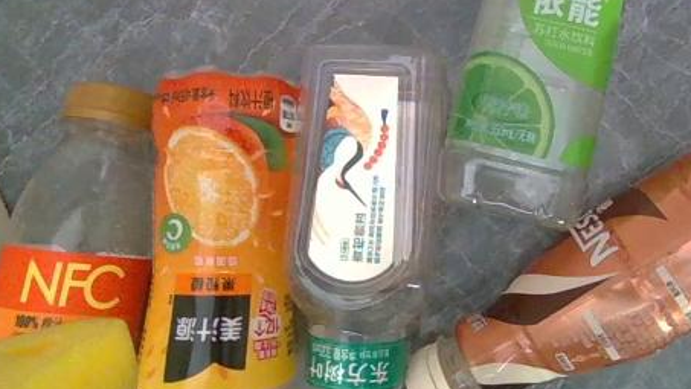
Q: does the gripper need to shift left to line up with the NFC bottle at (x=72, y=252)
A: yes
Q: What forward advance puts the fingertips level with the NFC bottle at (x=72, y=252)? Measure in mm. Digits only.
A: 121
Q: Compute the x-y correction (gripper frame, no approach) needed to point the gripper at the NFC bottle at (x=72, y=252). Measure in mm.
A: 143 left, 77 down
